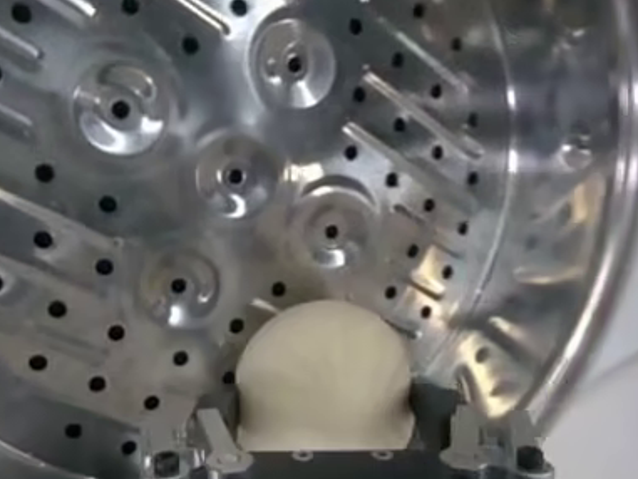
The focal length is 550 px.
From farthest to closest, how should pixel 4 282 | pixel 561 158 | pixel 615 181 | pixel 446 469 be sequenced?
pixel 561 158, pixel 615 181, pixel 4 282, pixel 446 469

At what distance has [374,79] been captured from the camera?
0.807 ft

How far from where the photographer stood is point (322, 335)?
233 millimetres

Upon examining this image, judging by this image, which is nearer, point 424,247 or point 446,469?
point 446,469

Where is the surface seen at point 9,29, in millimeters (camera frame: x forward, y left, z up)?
(189, 106, 72)

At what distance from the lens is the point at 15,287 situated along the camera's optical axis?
0.203 metres

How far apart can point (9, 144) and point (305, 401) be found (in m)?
0.149

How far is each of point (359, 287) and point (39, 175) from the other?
5.58 inches

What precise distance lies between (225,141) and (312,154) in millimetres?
38

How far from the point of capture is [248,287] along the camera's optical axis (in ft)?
0.782

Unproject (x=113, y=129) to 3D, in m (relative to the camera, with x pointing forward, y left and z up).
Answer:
(0.207, 0.077, 0.041)

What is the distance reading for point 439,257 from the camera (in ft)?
0.898

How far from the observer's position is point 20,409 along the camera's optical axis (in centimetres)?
21.0

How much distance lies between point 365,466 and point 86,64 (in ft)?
0.548

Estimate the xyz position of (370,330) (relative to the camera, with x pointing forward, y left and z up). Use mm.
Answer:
(237, -22, -39)

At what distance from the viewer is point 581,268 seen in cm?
23.7

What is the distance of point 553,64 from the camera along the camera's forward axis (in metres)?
0.243

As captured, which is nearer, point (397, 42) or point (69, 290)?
point (69, 290)

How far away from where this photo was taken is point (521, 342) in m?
0.255

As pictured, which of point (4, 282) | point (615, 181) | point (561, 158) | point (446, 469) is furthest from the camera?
point (561, 158)

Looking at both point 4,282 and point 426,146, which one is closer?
point 4,282

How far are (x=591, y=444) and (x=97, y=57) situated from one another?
50.7cm

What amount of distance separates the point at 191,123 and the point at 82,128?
4.0 centimetres
